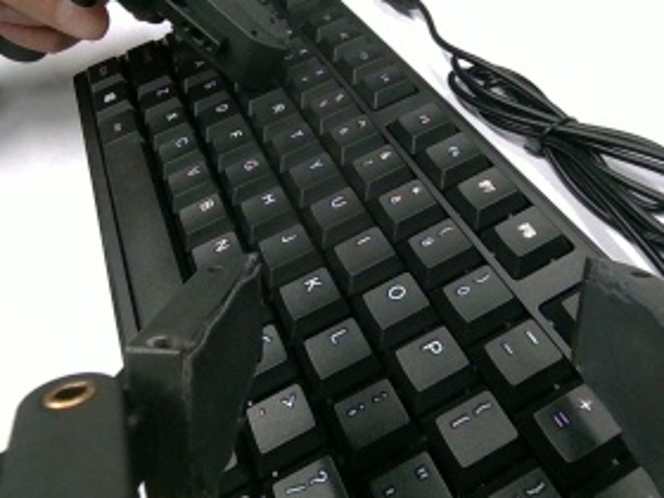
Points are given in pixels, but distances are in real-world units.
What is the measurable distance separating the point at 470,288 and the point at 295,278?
0.161 ft

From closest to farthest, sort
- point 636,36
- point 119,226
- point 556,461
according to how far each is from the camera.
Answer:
point 556,461, point 119,226, point 636,36

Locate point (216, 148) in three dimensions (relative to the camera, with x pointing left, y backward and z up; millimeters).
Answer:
(41, -190, 36)

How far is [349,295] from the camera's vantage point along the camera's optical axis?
0.468 feet

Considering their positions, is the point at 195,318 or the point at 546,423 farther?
the point at 546,423

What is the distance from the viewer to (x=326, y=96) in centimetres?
19.3

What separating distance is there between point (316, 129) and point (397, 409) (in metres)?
0.11

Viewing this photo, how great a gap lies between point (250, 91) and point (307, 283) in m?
0.10

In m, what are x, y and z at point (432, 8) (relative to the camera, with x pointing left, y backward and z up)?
(-0.051, -0.259, 0.122)

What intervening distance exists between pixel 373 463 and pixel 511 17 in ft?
0.71

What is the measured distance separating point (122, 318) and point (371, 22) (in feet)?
0.62

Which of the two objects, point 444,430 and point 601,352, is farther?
point 444,430

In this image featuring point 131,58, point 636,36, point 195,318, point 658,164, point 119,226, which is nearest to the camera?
point 195,318

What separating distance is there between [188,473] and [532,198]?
12.0 cm

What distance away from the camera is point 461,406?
114 mm

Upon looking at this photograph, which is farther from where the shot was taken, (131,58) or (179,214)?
(131,58)

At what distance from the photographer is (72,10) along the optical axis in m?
0.20

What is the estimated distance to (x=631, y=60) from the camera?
205 millimetres

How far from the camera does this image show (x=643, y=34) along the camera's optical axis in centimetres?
21.3

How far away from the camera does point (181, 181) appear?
18.3 centimetres

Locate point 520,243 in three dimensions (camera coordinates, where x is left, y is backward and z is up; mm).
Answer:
(-51, -135, 2)

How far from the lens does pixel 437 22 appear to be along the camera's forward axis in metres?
0.25

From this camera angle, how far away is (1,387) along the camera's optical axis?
166mm
